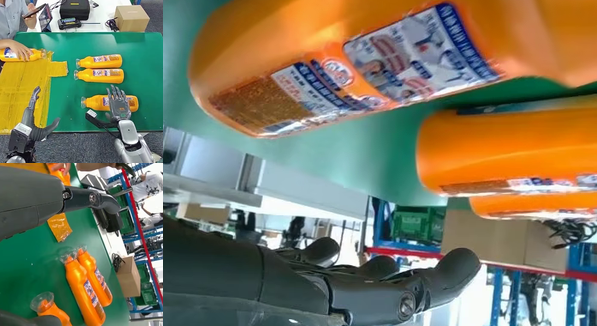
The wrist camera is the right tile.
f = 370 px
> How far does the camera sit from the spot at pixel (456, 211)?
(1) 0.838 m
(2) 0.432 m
(1)
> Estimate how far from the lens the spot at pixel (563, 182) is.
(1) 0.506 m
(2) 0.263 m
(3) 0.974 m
(2)
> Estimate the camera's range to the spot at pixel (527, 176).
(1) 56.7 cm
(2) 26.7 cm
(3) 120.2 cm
(2)
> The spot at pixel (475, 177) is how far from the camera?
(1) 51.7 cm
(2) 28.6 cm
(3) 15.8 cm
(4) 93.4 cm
(2)
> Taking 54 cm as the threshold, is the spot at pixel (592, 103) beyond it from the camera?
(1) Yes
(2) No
(2)
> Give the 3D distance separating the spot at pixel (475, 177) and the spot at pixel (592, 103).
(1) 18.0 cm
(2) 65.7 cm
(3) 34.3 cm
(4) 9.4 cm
(4)
